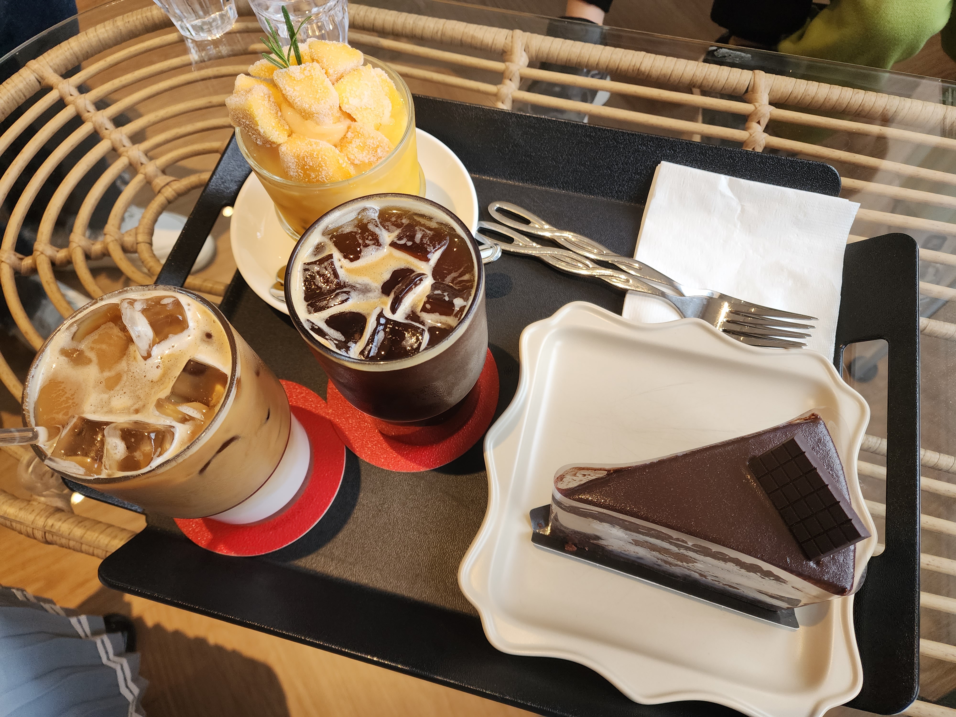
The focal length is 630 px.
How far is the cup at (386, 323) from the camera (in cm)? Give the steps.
Opposite edges: (397, 193), (397, 424)
Real span ≈ 11.0 cm
Apparent span = 424 - 193 = 231 px
Distance from the camera = focal length * real span / apparent span = 630 * 11.0 / 231 = 30.0 cm
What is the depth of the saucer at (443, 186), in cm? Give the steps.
Opposite edges: (235, 262), (462, 163)
Real span ≈ 15.5 cm
Apparent span = sqrt((462 - 235)^2 + (262 - 163)^2) = 248 px
Distance from the camera = focal length * real span / apparent span = 630 * 15.5 / 248 = 39.4 cm
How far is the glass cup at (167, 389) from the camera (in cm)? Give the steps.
Opposite edges: (25, 420), (297, 420)
Real span ≈ 12.4 cm
Apparent span = 297 - 25 = 272 px
Distance from the camera = focal length * real span / apparent span = 630 * 12.4 / 272 = 28.7 cm
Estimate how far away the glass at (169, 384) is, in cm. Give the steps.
Opposite edges: (22, 401), (288, 401)
Real span ≈ 12.1 cm
Apparent span = 288 - 22 = 266 px
Distance from the camera = focal length * real span / apparent span = 630 * 12.1 / 266 = 28.7 cm
